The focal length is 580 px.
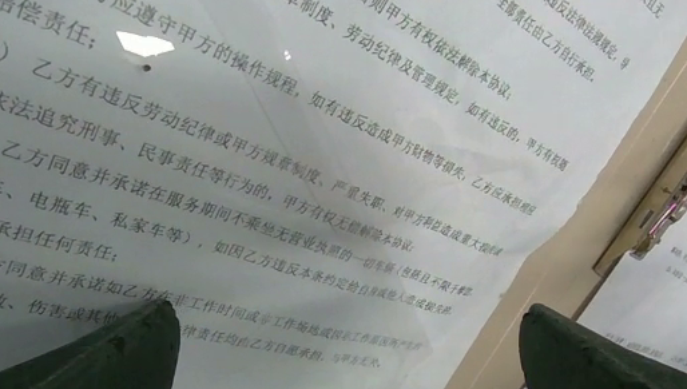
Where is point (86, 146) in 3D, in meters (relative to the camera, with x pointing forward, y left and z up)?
(0.121, 0.053, 0.010)

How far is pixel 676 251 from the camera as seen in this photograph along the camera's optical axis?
261 millimetres

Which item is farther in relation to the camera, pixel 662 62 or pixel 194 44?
pixel 662 62

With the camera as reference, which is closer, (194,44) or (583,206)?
(194,44)

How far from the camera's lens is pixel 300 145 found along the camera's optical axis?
0.144 metres

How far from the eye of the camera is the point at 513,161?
181mm

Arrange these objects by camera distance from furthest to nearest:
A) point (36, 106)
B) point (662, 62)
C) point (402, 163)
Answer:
1. point (662, 62)
2. point (402, 163)
3. point (36, 106)

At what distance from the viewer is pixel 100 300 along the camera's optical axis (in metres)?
0.138

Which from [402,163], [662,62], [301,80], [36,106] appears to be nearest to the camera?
[36,106]

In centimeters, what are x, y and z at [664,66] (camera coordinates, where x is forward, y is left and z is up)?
(19.5, -10.8, 4.3)

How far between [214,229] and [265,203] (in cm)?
1.4

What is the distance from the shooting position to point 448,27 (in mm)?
148

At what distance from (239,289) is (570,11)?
119 mm

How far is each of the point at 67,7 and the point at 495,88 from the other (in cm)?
10.8

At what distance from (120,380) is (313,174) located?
0.067 meters

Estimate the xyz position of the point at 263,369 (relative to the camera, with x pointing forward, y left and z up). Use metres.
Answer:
(0.172, 0.024, -0.053)

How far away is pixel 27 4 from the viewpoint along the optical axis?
0.349ft

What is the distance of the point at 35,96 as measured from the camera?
0.372 feet

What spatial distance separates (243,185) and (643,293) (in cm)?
21.1

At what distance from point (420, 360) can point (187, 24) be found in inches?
5.51

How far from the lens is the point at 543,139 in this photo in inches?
7.17

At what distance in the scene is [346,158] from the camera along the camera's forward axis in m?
0.152

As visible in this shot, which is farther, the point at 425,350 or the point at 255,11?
the point at 425,350
